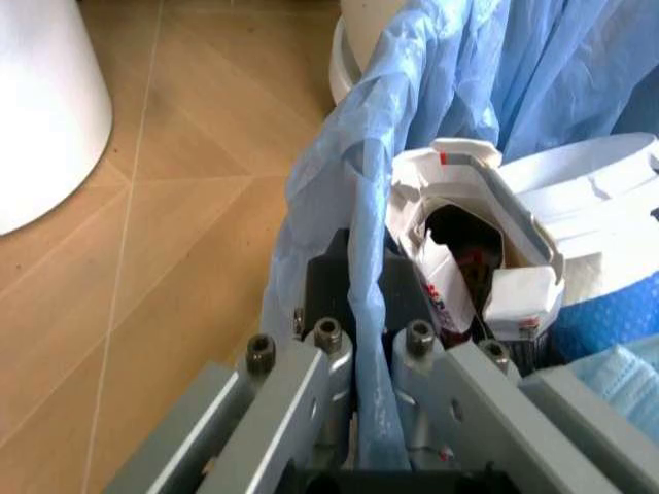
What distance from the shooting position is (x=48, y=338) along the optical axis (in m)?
0.432

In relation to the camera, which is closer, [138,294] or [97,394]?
[97,394]

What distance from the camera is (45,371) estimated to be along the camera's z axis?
41.7cm

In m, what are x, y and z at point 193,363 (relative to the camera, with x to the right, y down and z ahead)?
(-0.175, 0.114, 0.437)

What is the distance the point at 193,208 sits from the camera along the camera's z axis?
539 millimetres

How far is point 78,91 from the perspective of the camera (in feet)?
1.607

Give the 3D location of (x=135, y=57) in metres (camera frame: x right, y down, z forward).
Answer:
(-0.393, -0.294, 0.682)

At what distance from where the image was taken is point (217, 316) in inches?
18.42

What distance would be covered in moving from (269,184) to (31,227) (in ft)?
1.167

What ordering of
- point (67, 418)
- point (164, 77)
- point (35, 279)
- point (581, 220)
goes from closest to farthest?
point (581, 220) < point (67, 418) < point (35, 279) < point (164, 77)

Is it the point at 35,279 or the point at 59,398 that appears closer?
the point at 59,398

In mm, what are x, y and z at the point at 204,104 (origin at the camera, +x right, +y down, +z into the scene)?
(-237, -208, 645)

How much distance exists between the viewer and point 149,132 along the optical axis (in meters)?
0.599

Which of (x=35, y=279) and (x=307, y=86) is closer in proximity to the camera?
(x=35, y=279)

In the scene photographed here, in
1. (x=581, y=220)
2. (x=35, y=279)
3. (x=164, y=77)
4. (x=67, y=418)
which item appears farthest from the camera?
(x=164, y=77)

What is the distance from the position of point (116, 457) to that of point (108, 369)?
8.3cm

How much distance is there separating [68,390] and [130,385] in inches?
2.83

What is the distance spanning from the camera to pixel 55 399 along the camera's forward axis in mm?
404

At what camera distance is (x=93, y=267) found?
1.573 ft

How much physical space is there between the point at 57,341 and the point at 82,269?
3.21 inches

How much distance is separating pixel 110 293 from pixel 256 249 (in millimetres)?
207

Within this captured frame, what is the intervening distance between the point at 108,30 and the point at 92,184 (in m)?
0.331

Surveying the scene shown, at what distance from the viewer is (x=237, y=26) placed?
30.00 inches
